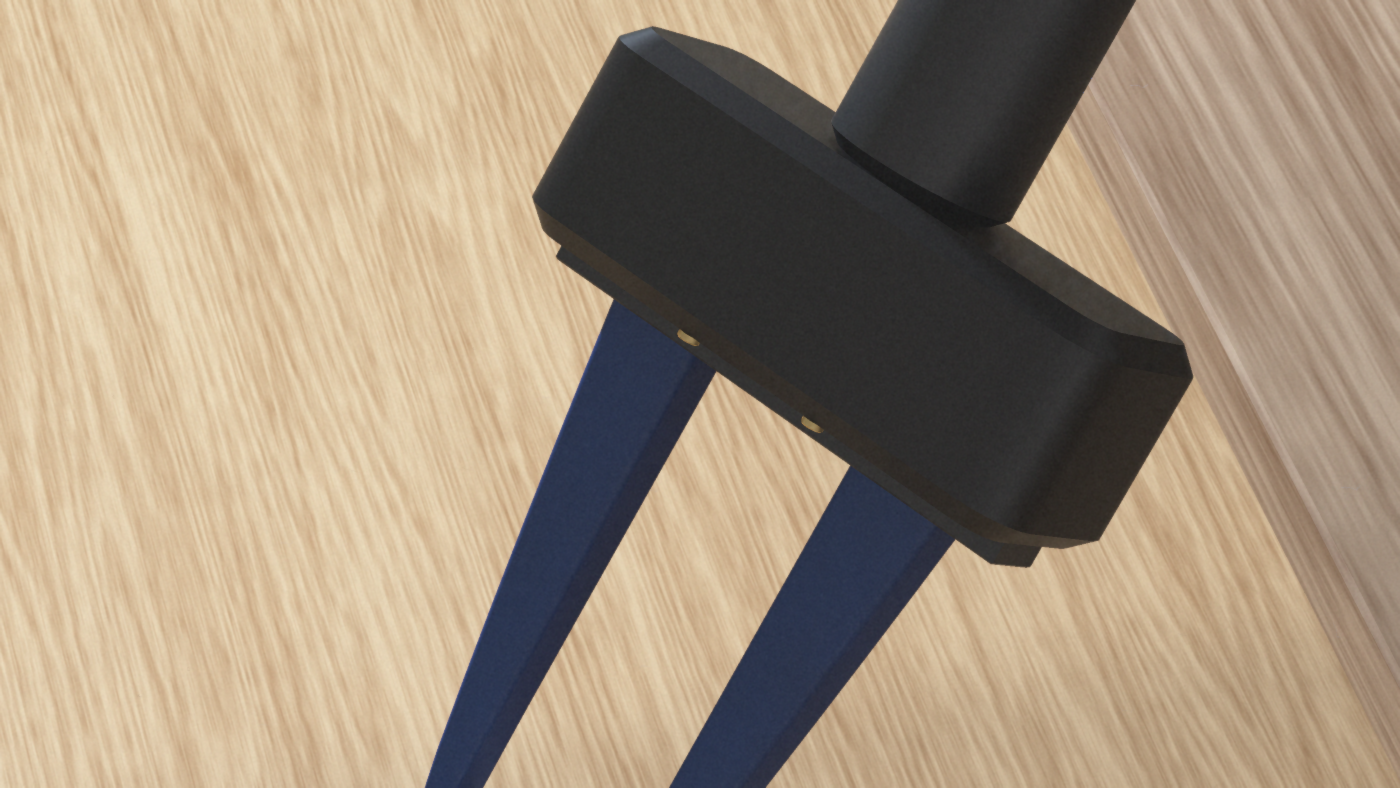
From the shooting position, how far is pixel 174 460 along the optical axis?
7.560 ft

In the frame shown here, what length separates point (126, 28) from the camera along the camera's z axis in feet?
8.335

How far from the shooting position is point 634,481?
93.3 centimetres

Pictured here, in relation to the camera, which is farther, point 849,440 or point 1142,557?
point 1142,557

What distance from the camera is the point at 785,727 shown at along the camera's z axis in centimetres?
90.8

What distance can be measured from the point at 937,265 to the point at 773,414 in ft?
4.902

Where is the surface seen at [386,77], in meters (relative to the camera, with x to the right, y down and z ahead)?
(-0.176, -0.178, 2.531)

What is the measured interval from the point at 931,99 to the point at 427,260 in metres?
1.554

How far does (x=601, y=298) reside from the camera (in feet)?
7.937

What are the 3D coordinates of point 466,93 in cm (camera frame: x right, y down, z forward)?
(-13.1, -16.9, 252.8)

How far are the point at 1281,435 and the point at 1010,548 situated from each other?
524mm

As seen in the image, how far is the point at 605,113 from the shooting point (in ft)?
3.004

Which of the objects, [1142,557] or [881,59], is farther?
[1142,557]

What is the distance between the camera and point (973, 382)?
2.850 ft

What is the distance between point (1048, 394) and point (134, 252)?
1594 millimetres

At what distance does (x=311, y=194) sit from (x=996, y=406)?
1.617 m

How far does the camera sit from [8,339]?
235.5 cm

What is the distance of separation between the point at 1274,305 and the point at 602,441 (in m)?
0.547

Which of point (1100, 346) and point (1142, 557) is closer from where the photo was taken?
point (1100, 346)

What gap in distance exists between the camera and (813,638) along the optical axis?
0.905 m

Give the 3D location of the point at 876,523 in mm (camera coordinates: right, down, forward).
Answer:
(35, 26, 899)
